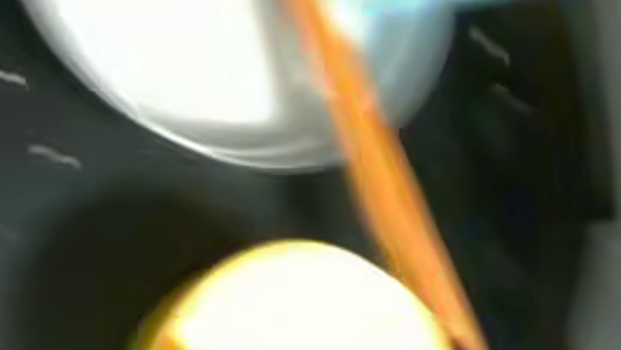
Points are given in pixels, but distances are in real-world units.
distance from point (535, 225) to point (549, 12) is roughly 10.4 centimeters
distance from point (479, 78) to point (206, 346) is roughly 19.8 centimeters
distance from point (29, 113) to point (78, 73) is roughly 2.4 centimeters
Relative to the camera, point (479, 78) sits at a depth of 38.6 centimeters.
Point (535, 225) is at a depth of 39.5 centimeters.
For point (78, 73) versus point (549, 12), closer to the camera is point (78, 73).
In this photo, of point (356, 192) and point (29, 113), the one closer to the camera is point (29, 113).
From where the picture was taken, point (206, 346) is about 26.5 centimeters away.
